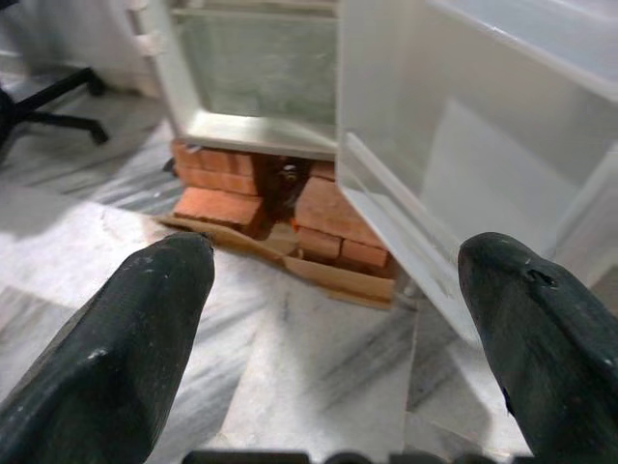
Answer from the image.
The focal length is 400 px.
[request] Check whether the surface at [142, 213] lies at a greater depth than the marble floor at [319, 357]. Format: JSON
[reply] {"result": true}
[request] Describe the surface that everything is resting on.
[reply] A pale floor with grey, marble-like streaks.
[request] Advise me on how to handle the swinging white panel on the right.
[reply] Grip its edge and swing it gently.
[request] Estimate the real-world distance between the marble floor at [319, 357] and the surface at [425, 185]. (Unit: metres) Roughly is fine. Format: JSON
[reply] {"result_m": 0.42}
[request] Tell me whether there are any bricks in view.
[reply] Yes, there are reddish-orange bricks stacked under the white cabinet-like unit.
